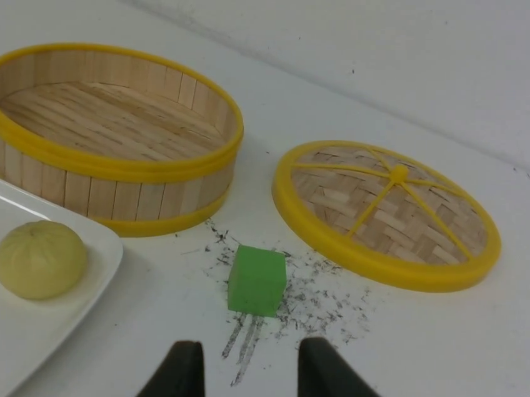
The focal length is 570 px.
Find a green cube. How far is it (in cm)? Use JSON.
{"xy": [258, 278], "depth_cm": 38.9}
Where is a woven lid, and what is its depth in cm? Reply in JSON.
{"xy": [386, 217], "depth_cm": 49.5}
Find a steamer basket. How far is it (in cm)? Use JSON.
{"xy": [111, 128], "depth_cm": 51.7}
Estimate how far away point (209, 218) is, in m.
0.49
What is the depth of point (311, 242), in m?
0.48
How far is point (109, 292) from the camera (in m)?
0.39
